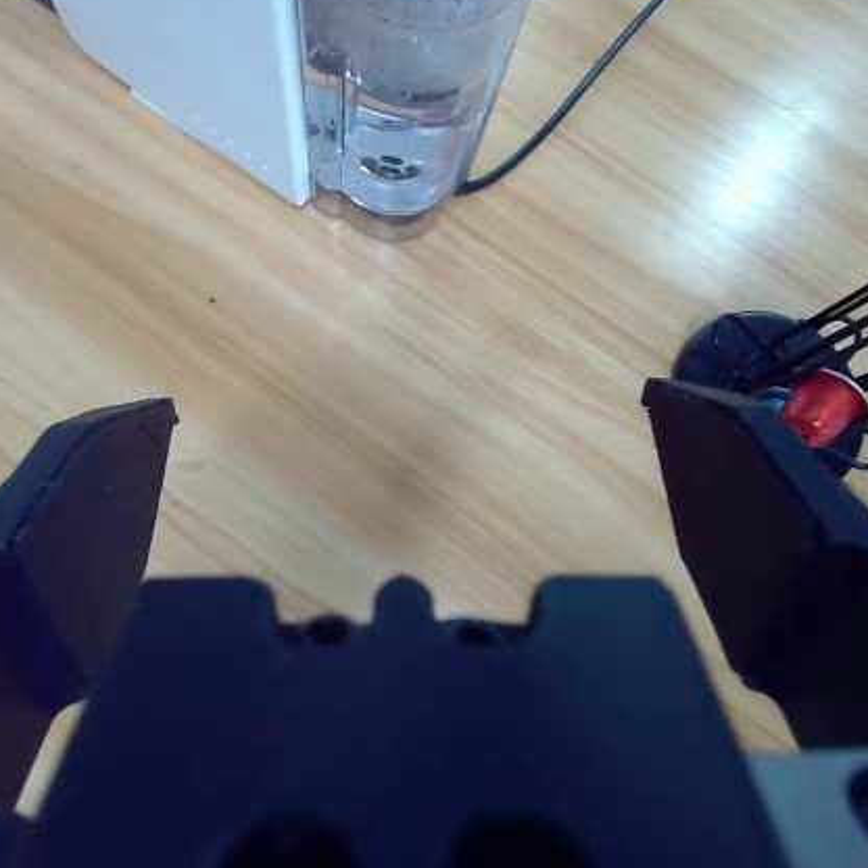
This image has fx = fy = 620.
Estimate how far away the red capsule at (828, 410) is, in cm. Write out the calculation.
Real span ≈ 2.9 cm
Endpoints: (802, 380), (845, 430)
Apparent span = sqrt((845 - 802)^2 + (430 - 380)^2) = 66 px
Depth = focal length * real span / apparent span = 620 * 2.9 / 66 = 27.2 cm
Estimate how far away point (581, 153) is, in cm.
38.7
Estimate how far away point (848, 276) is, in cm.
38.3
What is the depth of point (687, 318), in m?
0.37
